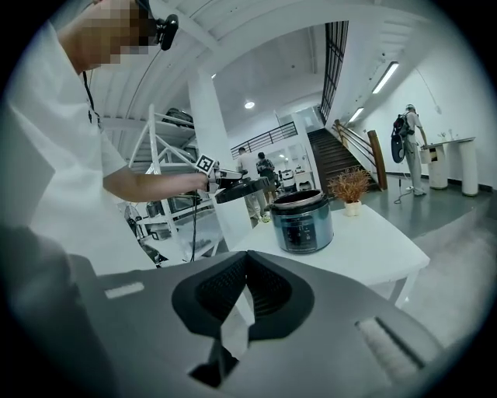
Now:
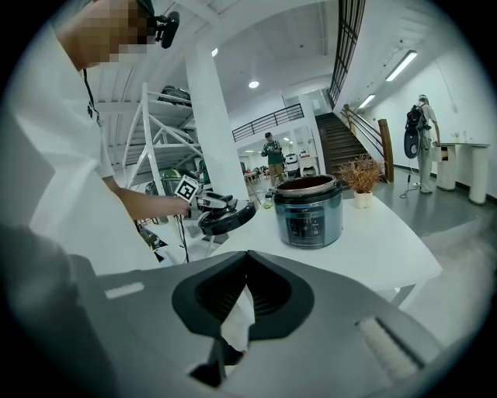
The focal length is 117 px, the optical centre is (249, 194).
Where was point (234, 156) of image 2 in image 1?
hidden
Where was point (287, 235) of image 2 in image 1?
[284, 242]
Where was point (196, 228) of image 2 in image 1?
[198, 243]
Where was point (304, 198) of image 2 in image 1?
[297, 209]
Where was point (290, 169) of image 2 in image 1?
[286, 184]
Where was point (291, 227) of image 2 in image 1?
[287, 235]
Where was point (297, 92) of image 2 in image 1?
[290, 110]
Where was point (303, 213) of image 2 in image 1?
[296, 222]
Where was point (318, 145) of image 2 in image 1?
[312, 161]
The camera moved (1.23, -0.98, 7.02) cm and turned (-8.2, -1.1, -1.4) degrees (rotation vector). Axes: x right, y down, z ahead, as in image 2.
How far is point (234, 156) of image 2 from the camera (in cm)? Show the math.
Match in image 1: hidden, so can't triangulate
Depth by eye ≈ 108.5 cm
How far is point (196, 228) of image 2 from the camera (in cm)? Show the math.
Match in image 1: (198, 243)
Lens distortion: too large to triangulate
Depth by eye ≈ 102.9 cm
